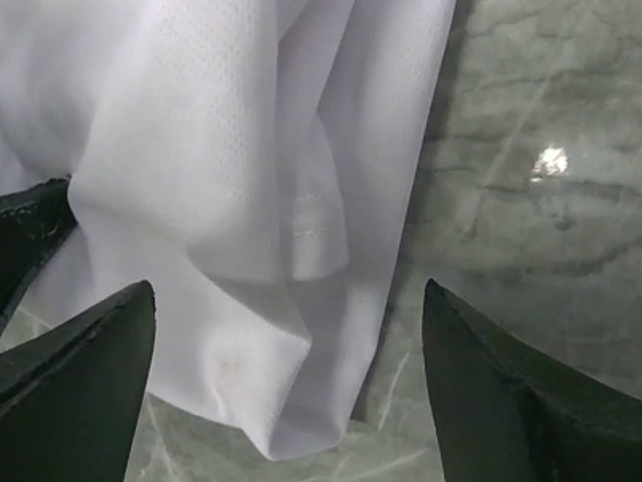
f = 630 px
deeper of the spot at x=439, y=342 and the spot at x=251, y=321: spot at x=251, y=321
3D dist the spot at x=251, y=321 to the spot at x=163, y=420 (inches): 4.3
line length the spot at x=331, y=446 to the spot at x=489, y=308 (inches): 2.7
